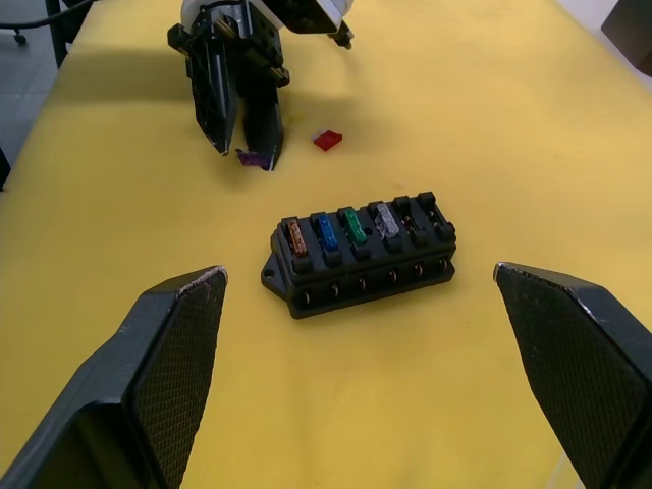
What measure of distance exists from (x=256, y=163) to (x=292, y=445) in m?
0.173

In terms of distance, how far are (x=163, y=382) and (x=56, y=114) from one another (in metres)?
0.294

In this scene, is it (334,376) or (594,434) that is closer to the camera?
(594,434)

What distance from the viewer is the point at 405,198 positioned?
21.6cm

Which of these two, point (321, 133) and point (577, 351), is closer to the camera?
point (577, 351)

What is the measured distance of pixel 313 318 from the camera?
20.4cm

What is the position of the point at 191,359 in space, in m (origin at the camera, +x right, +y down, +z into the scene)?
(-0.026, 0.023, 0.078)

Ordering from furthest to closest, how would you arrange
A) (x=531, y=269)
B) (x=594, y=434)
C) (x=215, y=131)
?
(x=215, y=131)
(x=531, y=269)
(x=594, y=434)

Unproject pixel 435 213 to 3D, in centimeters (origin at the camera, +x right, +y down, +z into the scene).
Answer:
(6.1, -1.6, 22.0)

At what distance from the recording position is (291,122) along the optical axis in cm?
29.6

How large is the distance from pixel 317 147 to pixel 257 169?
4.8cm

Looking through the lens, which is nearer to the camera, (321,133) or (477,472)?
(477,472)

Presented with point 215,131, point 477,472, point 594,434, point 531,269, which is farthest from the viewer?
point 215,131

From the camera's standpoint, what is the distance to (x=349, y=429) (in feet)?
0.564

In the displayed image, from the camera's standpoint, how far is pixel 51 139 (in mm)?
265

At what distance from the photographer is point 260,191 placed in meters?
0.252

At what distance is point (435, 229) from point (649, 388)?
6.13 inches

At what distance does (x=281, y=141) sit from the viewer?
10.94 inches

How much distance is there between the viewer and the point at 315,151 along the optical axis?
0.280 metres

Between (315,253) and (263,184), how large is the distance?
8.2cm

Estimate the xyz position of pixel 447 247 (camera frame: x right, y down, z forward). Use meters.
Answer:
(0.064, 0.002, 0.209)

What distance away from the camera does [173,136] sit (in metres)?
0.274
